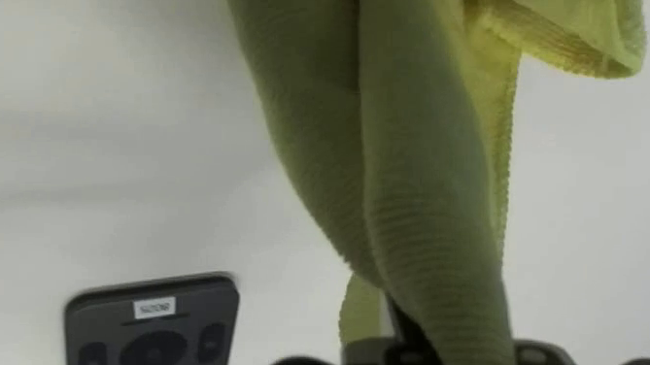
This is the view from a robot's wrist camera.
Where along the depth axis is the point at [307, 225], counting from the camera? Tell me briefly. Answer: The distance from the camera to the point at [307, 225] is 0.349 m.
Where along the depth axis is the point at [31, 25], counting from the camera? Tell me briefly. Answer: The distance from the camera to the point at [31, 25] is 0.237 m.
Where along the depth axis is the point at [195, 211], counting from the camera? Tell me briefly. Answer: The distance from the camera to the point at [195, 211] is 0.316 m.
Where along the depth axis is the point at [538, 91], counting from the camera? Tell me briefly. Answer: The distance from the camera to the point at [538, 91] is 0.351 m.
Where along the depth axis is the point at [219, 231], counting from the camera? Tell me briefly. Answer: The distance from the camera to the point at [219, 231] is 0.329 m.
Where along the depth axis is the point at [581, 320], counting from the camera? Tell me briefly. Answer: The distance from the camera to the point at [581, 320] is 0.528 m.
